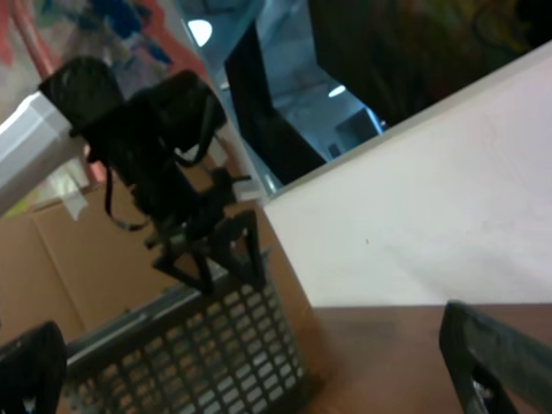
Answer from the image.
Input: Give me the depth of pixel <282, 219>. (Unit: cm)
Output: Its depth is about 114.7 centimetres.
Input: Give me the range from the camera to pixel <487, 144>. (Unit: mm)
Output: It's roughly 622 millimetres from the lens.
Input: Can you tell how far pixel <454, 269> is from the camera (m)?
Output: About 0.752 metres from the camera.
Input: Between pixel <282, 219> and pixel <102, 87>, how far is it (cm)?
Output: The distance is about 85.0 centimetres.
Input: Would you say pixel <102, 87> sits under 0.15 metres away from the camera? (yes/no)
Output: No
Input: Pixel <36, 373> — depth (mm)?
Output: Approximately 78 millimetres.
